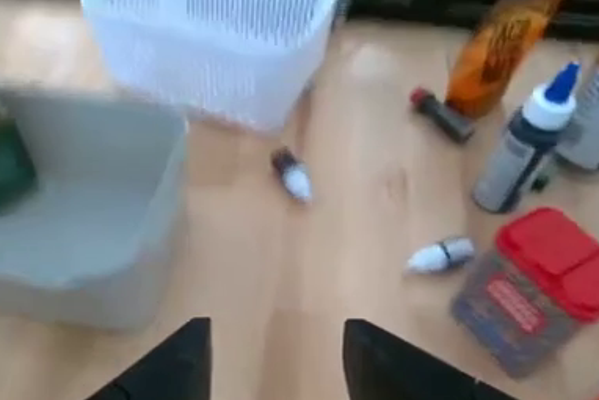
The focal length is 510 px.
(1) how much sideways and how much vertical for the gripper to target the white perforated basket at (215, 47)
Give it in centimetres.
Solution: Left by 2.6 cm, up by 7.3 cm
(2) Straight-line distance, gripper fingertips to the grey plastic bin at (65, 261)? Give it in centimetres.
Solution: 28.1 cm
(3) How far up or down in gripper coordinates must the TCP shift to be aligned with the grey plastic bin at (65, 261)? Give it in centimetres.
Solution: Down by 7.0 cm
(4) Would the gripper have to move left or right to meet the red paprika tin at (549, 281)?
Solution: Right
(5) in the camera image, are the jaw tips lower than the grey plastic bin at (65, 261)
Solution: Yes
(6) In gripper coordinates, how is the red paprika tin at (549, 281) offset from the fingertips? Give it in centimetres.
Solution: Right by 15.1 cm, down by 4.5 cm, forward by 14.4 cm
